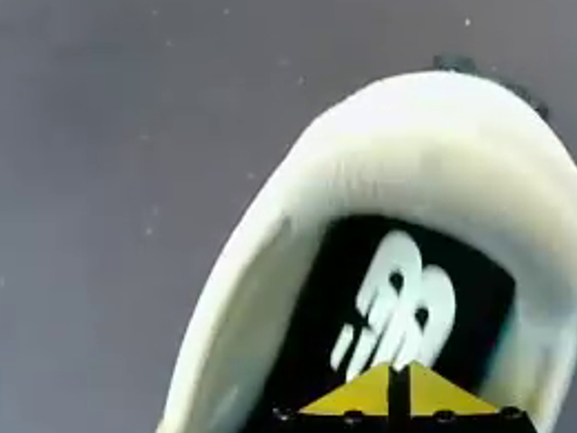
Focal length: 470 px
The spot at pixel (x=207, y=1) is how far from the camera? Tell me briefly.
The spot at pixel (x=207, y=1) is at a depth of 17.2 cm.
